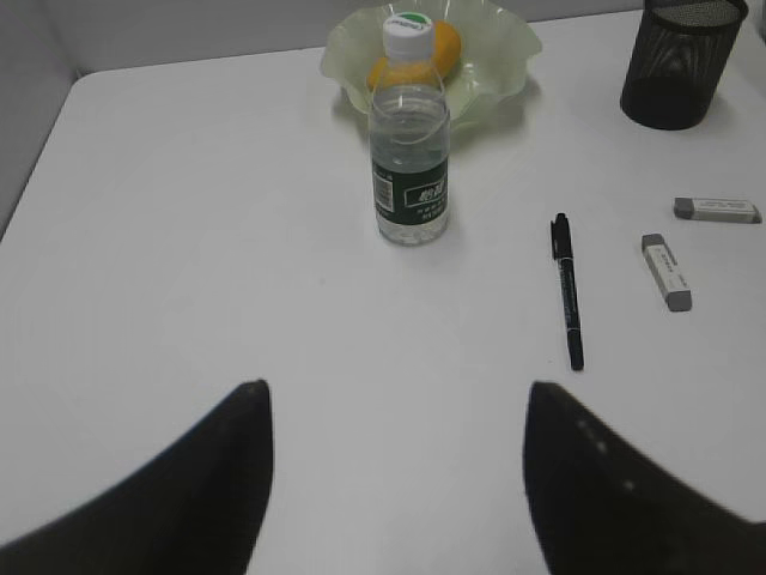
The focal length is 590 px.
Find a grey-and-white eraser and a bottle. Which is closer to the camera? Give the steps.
Grey-and-white eraser: at (661, 260), depth ≈ 43.9 cm
Bottle: at (411, 113), depth ≈ 39.7 cm
Compare the depths: 39.7 < 43.9
Closer: bottle
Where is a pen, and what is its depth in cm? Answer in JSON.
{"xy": [559, 228], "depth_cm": 46.9}
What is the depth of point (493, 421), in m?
0.373
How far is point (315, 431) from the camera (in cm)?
37.6
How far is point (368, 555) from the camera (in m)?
0.326
